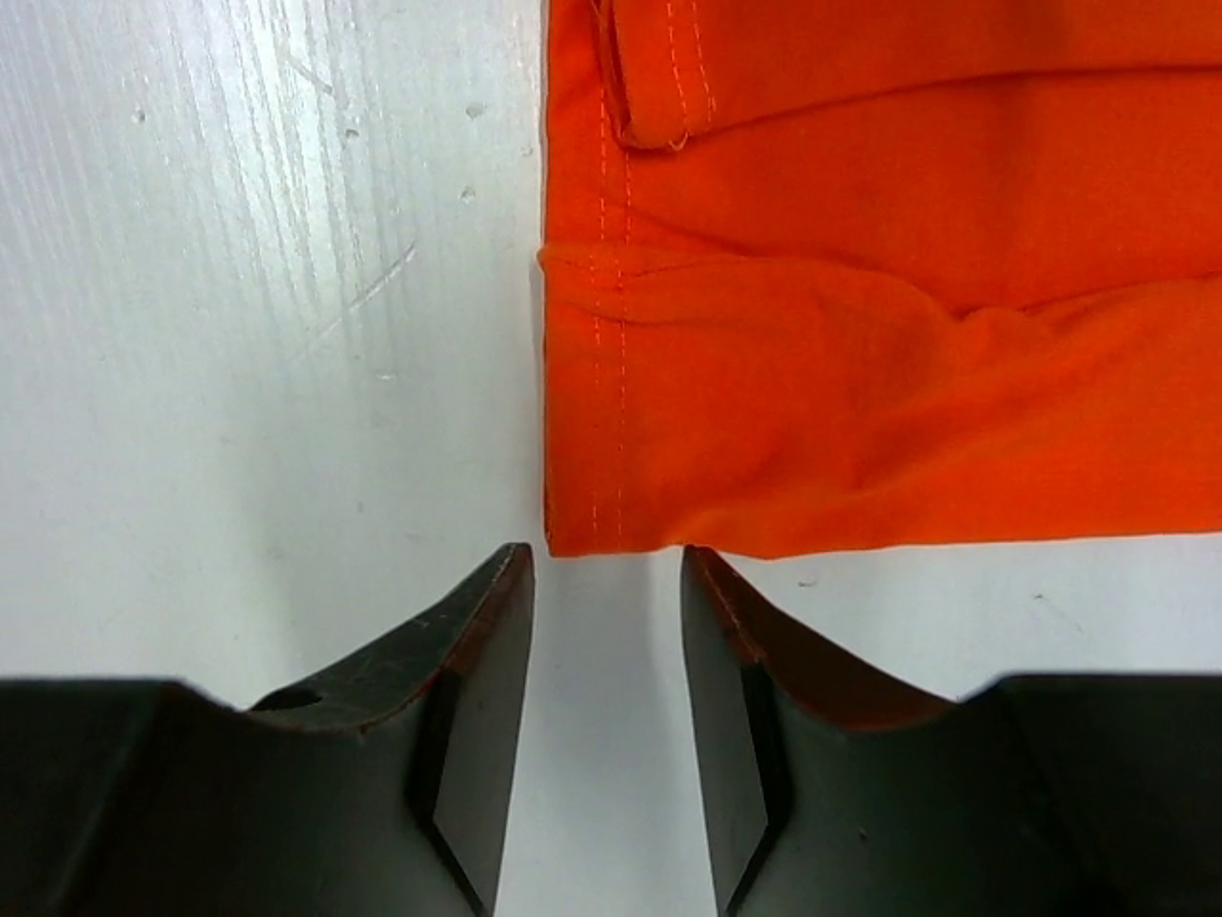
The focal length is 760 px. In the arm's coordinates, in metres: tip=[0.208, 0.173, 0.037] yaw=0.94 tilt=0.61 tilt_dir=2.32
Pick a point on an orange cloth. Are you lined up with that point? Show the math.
Orange cloth: pixel (884, 256)
Spot straight below the gripper: (588, 508)
Gap right in the image ~ 0.069 m
Gap up in the image ~ 0.058 m
Image right, in the arm's axes = (cos(yaw), sin(yaw)) = (cos(0.94), sin(0.94)) = (0.590, 0.808)
Image up, in the arm's axes = (-sin(yaw), cos(yaw)) = (-0.808, 0.590)
Move = gap right * image right + gap up * image up = 0.069 * (0.590, 0.808) + 0.058 * (-0.808, 0.590) = (-0.006, 0.090) m
Goal = tip + move = (0.208, 0.173) + (-0.006, 0.090) = (0.202, 0.263) m
Length of the move = sqrt((-0.006)**2 + 0.090**2) = 0.090 m
Lined up (within 0.02 m)? 0.090 >= 0.02, so no
